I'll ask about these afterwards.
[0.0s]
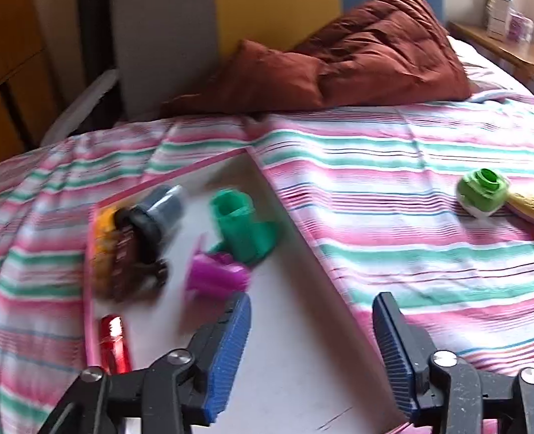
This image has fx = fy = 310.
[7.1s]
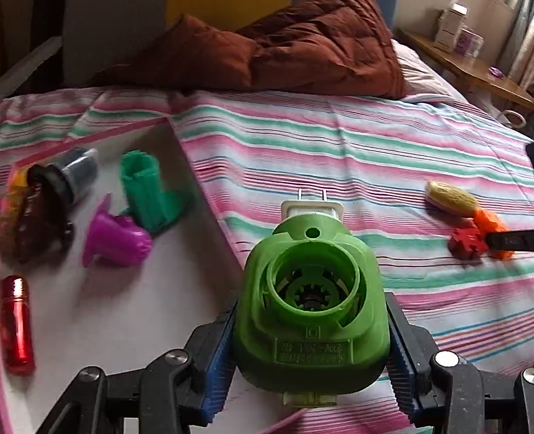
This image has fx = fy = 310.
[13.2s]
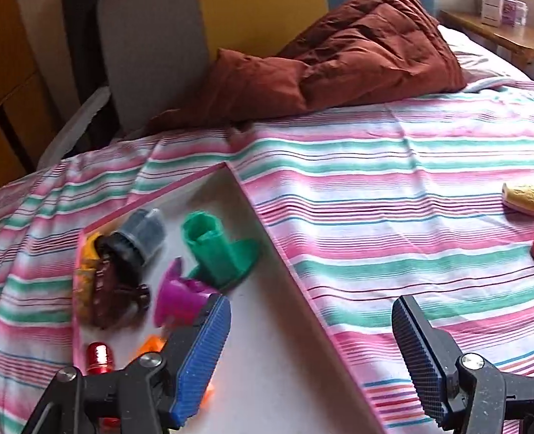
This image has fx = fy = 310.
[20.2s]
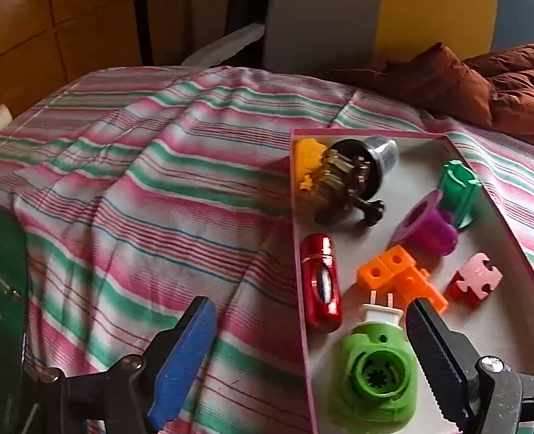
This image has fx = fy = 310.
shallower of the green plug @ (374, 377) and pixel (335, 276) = green plug @ (374, 377)
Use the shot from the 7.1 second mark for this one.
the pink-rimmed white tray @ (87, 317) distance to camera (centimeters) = 18
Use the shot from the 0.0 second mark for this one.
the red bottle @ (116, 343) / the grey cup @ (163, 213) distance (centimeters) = 12
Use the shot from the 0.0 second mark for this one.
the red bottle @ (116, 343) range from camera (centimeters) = 20
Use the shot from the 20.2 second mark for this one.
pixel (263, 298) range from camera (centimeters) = 21
